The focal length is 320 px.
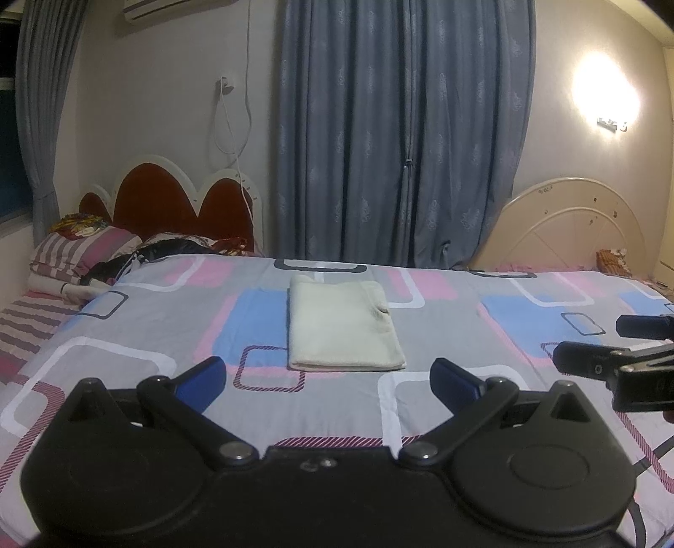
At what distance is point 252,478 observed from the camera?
5.2cm

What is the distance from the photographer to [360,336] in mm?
517

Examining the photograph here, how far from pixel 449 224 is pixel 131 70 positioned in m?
2.185

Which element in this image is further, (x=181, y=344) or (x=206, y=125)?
(x=206, y=125)

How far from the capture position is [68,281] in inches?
45.37

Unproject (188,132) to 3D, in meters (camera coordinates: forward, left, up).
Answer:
(1.527, 0.810, 0.891)

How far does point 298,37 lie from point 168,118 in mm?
879

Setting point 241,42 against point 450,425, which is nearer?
point 450,425

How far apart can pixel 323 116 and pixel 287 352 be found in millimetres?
1325

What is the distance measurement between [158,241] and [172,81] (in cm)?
102.3

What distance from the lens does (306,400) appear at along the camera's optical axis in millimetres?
406

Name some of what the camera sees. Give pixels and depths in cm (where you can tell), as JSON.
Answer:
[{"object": "wall lamp", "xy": [607, 93]}, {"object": "cream garment", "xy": [341, 327], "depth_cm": 53.2}, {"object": "cream footboard", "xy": [577, 228], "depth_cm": 156.2}, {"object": "patterned bedspread", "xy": [442, 337], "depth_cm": 55.0}, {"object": "red headboard", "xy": [169, 202], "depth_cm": 162.0}]

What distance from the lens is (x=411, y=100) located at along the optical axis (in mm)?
1372

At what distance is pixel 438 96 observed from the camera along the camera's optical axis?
1340 millimetres

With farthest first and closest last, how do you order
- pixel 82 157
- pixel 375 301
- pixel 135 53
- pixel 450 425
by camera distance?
pixel 82 157 → pixel 135 53 → pixel 375 301 → pixel 450 425

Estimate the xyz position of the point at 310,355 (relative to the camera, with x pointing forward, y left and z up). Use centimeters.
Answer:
(47.2, 2.8, -10.6)

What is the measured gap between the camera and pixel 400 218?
64.14 inches

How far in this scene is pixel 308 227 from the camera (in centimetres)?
162.2
